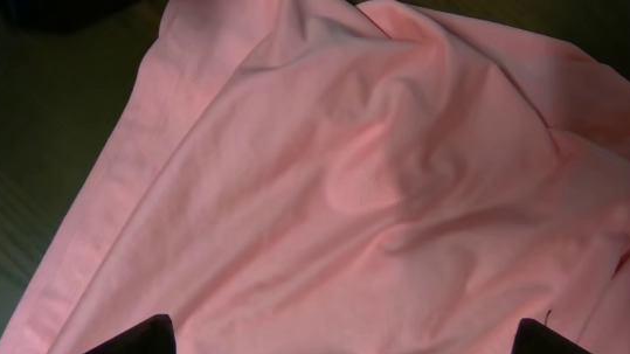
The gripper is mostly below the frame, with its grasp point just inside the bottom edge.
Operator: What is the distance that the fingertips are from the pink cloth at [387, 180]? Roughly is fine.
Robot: 16 centimeters
